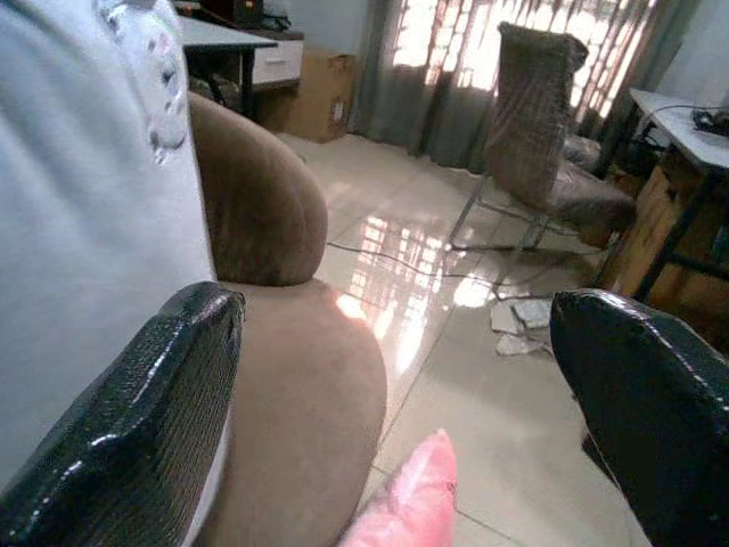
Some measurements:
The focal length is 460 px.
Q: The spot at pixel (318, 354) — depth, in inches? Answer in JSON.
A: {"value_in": 26.2}
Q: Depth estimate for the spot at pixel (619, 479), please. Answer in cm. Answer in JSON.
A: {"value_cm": 8.3}
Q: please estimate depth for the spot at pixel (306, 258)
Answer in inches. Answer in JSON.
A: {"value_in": 33.1}
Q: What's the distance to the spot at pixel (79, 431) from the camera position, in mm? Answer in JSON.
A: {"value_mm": 57}
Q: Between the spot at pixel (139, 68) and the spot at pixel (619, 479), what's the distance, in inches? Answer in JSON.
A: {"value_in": 10.3}
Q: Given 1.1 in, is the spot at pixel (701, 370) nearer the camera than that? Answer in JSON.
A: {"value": false}
